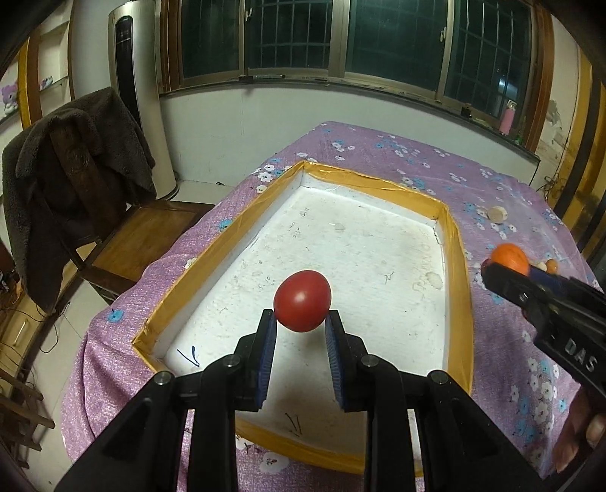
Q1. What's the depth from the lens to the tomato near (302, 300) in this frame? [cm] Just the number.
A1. 10.3

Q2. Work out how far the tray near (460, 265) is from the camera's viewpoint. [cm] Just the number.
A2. 19.7

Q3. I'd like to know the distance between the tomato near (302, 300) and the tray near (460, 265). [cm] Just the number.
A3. 18.7

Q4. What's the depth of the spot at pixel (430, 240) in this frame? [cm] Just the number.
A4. 26.8

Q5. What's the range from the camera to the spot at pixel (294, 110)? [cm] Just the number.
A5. 118.0

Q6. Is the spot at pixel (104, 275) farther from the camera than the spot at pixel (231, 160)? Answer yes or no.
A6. no

